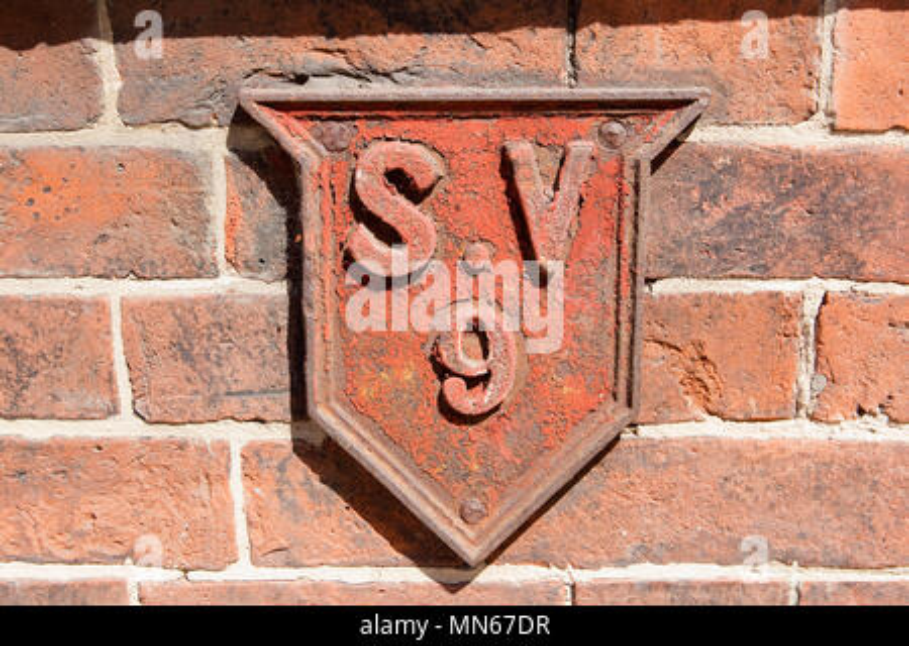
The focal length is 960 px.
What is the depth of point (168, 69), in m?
0.453
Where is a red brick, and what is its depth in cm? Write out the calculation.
Location: (350, 594)
Endpoints: (140, 594), (564, 594)
Size in the image = 564 - 140 = 424 px
Actual size: about 22.0 cm
Distance = focal length * actual size / size in the image = 960 * 22.0 / 424 = 49.8 cm
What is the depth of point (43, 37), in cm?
45.3
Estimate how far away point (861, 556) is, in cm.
49.1
